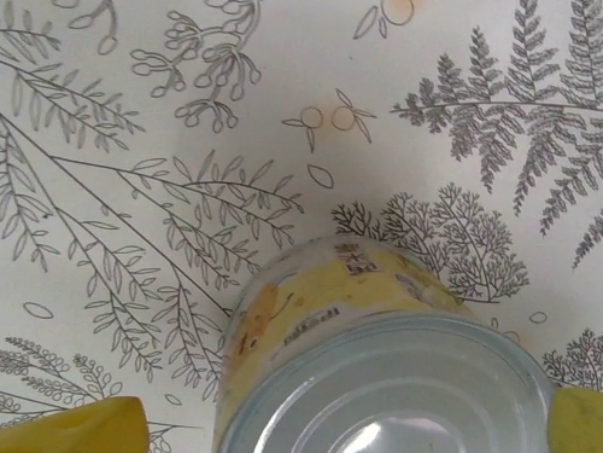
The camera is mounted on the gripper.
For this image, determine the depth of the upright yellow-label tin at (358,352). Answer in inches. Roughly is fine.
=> 3in
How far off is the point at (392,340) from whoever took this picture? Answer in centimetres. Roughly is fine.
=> 8cm
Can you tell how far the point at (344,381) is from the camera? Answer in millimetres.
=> 86mm
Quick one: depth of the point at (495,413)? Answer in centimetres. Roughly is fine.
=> 9cm
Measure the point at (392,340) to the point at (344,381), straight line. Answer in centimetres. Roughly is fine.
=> 1cm
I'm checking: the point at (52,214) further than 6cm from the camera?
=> yes
